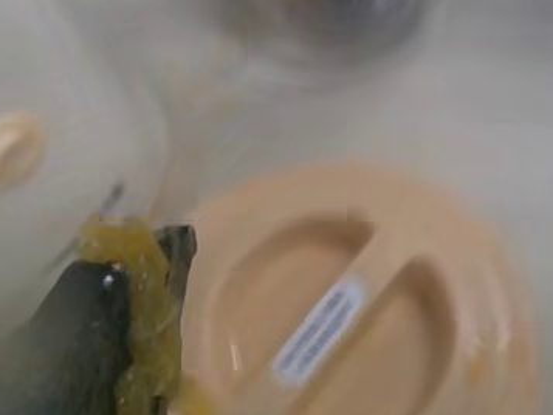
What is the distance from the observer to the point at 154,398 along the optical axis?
81mm

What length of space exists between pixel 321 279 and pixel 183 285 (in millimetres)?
129

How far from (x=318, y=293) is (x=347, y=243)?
0.069ft

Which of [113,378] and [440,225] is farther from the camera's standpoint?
[440,225]

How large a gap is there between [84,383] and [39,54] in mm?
141

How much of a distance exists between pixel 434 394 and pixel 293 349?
46 millimetres

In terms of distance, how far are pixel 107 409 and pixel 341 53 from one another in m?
0.227

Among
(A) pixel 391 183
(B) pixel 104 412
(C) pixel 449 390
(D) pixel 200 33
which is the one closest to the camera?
(B) pixel 104 412

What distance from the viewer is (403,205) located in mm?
225

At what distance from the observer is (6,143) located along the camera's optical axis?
0.590 ft

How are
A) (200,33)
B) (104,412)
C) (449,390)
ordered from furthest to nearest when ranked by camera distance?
(200,33) → (449,390) → (104,412)

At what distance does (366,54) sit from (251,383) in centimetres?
15.2

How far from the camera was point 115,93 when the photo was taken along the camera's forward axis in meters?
0.220

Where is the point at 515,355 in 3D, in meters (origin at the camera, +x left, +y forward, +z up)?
(-0.075, 0.188, -0.047)

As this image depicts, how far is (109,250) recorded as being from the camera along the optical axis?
0.245 feet

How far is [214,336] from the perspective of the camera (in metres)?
0.207

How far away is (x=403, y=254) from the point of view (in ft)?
0.683

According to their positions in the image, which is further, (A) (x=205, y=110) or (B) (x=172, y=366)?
(A) (x=205, y=110)

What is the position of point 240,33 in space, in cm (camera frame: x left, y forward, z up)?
(1.6, 28.8, 8.2)

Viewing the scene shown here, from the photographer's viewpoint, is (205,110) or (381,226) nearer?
(381,226)

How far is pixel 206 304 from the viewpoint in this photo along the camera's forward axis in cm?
21.2

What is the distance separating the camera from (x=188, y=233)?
94 millimetres

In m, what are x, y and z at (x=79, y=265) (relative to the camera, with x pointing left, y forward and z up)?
(0.023, 0.075, -0.007)
